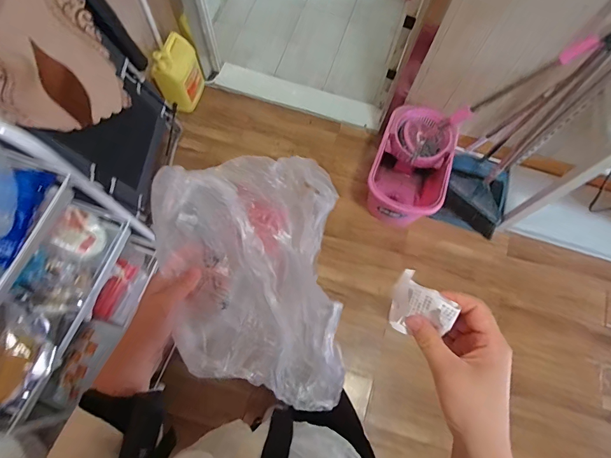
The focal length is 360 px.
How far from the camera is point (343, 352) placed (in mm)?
1329

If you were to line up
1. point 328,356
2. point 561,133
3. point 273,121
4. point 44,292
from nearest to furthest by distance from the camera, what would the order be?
point 328,356 < point 44,292 < point 561,133 < point 273,121

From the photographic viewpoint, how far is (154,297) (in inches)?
16.28

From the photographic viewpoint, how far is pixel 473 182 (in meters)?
1.375

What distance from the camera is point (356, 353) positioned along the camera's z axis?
4.334 feet

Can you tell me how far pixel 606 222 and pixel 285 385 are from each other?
1481 mm

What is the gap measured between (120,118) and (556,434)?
5.766 ft

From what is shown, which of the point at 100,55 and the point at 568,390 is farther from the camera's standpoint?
the point at 568,390

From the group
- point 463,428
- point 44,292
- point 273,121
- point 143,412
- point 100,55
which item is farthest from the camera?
point 273,121

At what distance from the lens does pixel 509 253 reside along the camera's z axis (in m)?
1.473

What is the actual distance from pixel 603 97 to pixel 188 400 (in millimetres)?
1672

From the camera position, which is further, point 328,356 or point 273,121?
point 273,121

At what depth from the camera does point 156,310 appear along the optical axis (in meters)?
0.414

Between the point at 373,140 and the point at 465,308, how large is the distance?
1382 millimetres

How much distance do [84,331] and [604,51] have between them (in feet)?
4.411

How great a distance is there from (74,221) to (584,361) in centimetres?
162.9

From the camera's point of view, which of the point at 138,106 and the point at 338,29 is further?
the point at 338,29

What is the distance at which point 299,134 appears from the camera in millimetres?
1596

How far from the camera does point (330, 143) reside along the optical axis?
1572 mm

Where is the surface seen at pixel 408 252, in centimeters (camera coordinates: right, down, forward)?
(42.5, 9.6, 149.2)

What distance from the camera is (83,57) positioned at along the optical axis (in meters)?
0.876

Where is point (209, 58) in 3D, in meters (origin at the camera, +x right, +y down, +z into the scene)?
(-0.435, -0.773, 1.639)

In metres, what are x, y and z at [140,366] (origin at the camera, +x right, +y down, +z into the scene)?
(-0.184, 0.153, 0.403)
